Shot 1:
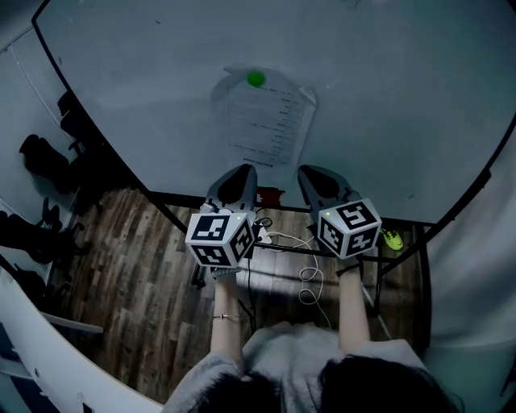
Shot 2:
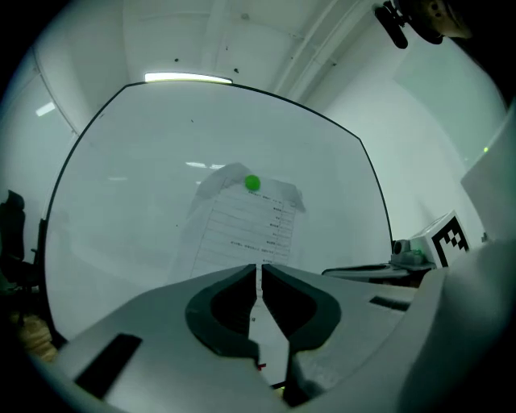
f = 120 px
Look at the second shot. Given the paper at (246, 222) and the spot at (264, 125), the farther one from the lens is the spot at (264, 125).
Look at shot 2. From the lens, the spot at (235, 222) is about 20.6 centimetres away.
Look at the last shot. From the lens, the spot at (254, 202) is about 22.7 centimetres away.
